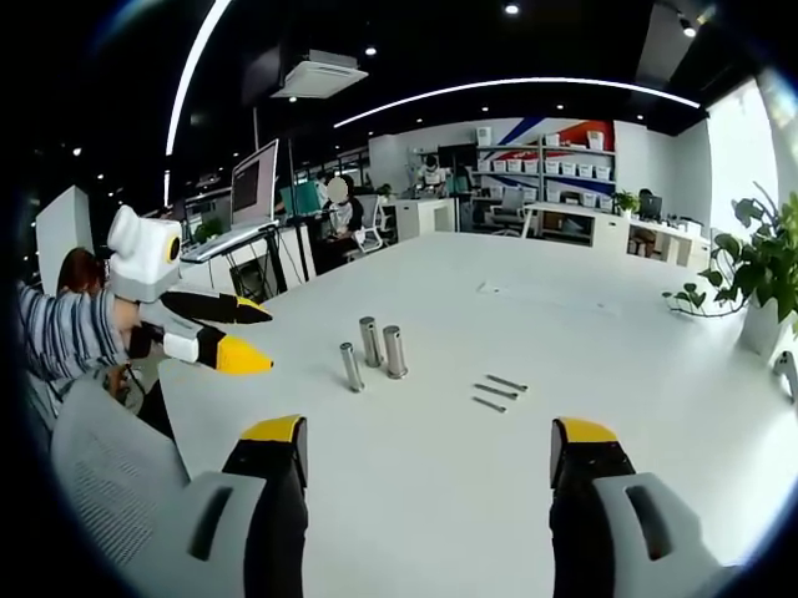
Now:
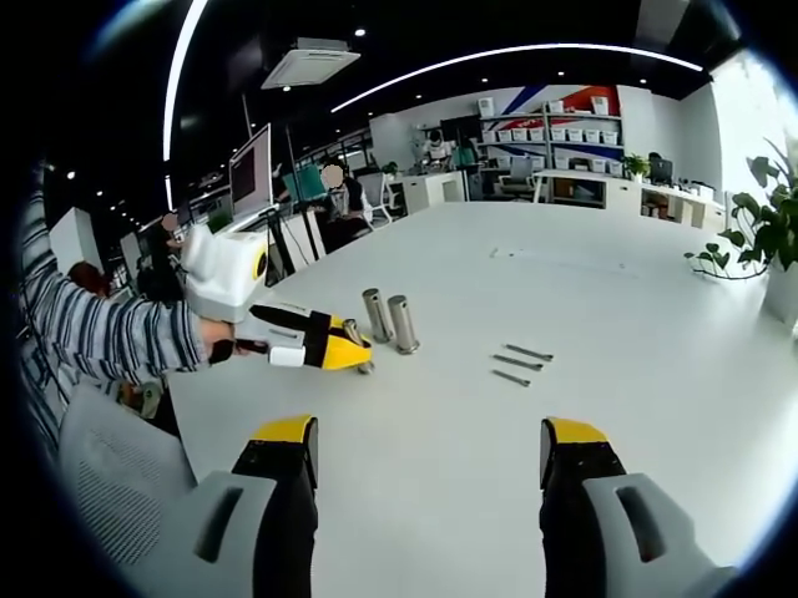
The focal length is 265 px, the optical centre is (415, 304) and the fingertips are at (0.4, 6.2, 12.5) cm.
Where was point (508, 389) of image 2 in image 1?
[487, 414]
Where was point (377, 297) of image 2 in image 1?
[372, 325]
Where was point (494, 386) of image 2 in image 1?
[474, 412]
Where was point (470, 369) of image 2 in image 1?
[454, 395]
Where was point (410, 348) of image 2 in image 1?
[400, 373]
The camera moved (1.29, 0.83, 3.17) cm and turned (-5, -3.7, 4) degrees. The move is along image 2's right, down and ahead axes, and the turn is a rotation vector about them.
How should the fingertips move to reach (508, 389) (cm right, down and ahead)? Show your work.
Match in image 1: (487, 414)
Lens distortion: small
With the camera's turn undone = (487, 414) rotated by (5, 3.7, -4) degrees = (510, 384)
Parallax in y = 384 - 389 = -5 px, too small to triangulate
Depth: about 22.5 cm
Right of the camera: about 8.6 cm
Down from the camera: about 7.8 cm
From the fingertips = (right, down, depth) - fingertips = (8.6, 7.8, 22.5) - (0.4, 6.2, 12.5) = (8.2, 1.6, 10.0) cm
Between the fingers? no
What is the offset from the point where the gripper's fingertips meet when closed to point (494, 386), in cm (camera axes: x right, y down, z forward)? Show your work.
Match in image 1: (474, 412)
Lens distortion: small
With the camera's turn undone = (474, 412) rotated by (5, 3.7, -4) degrees = (497, 383)
Parallax in x = 497 - 494 = 3 px, too small to triangulate
Depth: about 23.1 cm
Right of the camera: about 7.4 cm
Down from the camera: about 7.7 cm
From the fingertips = (right, down, depth) - fingertips = (7.4, 7.7, 23.1) - (0.4, 6.2, 12.5) = (7.0, 1.5, 10.6) cm
Between the fingers? no
